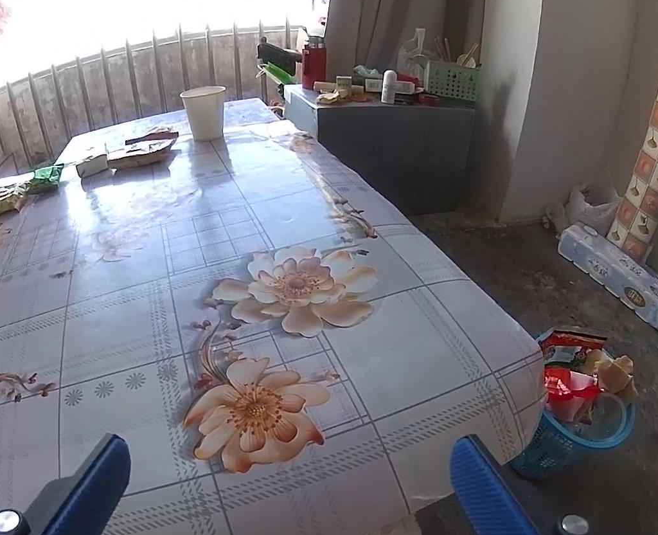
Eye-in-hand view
**The point at <252, 523> is how far from the camera (meters)? Digits only.**
0.18

**The point at <525, 169> is how far from the camera (meters)? Digits only.**
1.28

**The point at <474, 171> is how far from the camera (meters)? Digits only.**
1.46

**The point at <61, 58> is how far from the camera (meters)? Digits only.**
1.60

**The point at <286, 29> is how far from the camera (meters)? Digits only.**
2.00

